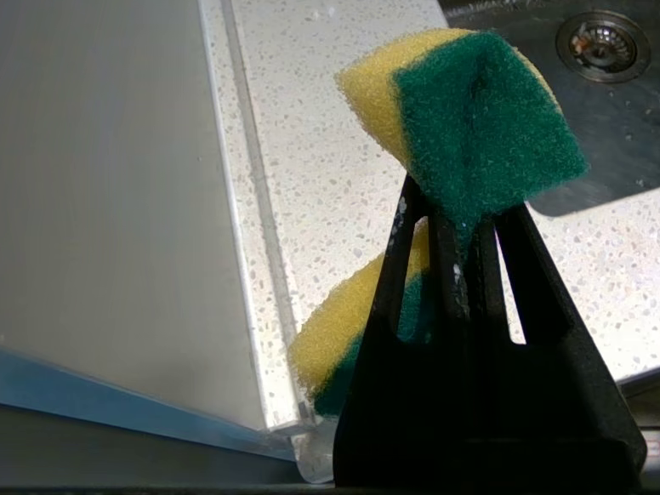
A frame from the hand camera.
required jaw opening for the round drain:
112 millimetres.
the round drain depth from viewpoint:
673 millimetres.
